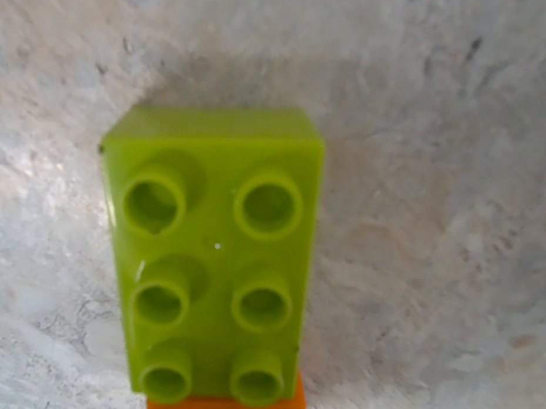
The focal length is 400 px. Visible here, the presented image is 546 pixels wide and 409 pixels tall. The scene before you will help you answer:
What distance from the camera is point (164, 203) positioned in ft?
0.192

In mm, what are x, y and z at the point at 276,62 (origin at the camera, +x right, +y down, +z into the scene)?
(0, -24, 72)

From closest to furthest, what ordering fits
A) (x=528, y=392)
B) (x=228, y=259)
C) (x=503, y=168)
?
1. (x=228, y=259)
2. (x=503, y=168)
3. (x=528, y=392)

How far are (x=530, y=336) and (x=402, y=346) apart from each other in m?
0.029

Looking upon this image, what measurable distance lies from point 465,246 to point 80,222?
8.2 cm

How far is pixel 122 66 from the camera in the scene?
0.226ft

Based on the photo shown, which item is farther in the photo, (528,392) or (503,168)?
(528,392)

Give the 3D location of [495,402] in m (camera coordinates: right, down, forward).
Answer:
(0.056, 0.047, 0.110)

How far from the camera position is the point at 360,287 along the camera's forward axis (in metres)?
0.092

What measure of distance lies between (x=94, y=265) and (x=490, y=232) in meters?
0.085

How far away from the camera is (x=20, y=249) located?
81mm

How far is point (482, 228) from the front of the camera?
8.9 centimetres

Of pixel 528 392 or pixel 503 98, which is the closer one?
pixel 503 98

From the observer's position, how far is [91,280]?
8.6 centimetres

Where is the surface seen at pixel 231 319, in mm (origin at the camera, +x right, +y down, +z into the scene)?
(-8, 18, 66)

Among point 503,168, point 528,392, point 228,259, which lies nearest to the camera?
point 228,259

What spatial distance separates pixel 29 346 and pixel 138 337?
0.159 feet

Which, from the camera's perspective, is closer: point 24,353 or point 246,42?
point 246,42

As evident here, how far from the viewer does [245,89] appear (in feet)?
0.240

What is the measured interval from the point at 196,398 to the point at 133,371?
13 mm

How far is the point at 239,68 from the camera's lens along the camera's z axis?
0.072m

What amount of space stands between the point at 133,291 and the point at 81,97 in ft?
0.118

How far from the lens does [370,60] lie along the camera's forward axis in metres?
0.073
